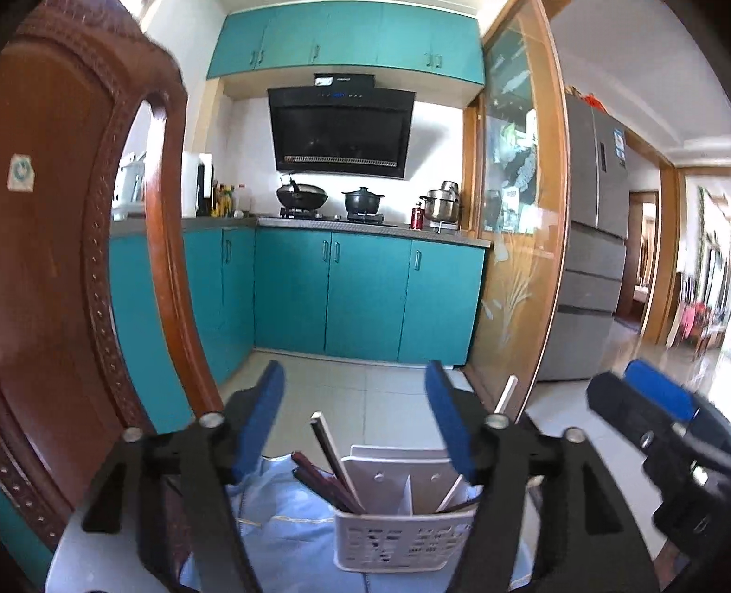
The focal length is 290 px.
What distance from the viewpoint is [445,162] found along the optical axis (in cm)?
183.7

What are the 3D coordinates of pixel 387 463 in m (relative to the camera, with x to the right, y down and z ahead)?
(0.023, 0.163, 0.243)

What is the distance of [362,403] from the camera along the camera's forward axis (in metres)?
1.264

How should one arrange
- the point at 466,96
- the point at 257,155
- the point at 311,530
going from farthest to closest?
1. the point at 257,155
2. the point at 466,96
3. the point at 311,530

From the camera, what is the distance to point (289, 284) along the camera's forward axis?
1497mm

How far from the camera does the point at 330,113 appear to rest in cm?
147.7

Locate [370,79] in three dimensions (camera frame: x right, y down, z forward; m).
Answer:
(0.047, -1.349, 1.403)

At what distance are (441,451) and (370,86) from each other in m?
1.778

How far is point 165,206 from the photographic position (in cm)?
22.5

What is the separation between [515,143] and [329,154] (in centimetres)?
114.6

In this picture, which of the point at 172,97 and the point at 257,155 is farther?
the point at 257,155

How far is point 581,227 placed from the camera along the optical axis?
124.9 cm

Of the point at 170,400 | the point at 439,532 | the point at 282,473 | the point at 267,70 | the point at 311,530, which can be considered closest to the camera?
the point at 439,532

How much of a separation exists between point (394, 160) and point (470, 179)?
0.551 metres

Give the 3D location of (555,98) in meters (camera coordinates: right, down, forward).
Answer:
(0.742, -0.753, 0.710)

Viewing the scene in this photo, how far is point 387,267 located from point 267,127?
1.383 meters

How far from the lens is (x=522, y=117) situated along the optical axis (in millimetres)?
1019

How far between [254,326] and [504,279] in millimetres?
1368

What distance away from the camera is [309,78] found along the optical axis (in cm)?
143.0

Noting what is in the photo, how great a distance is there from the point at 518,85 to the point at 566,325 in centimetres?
135.1

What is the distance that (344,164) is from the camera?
1.739m

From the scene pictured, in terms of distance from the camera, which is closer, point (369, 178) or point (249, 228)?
point (249, 228)

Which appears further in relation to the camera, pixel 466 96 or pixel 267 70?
pixel 466 96
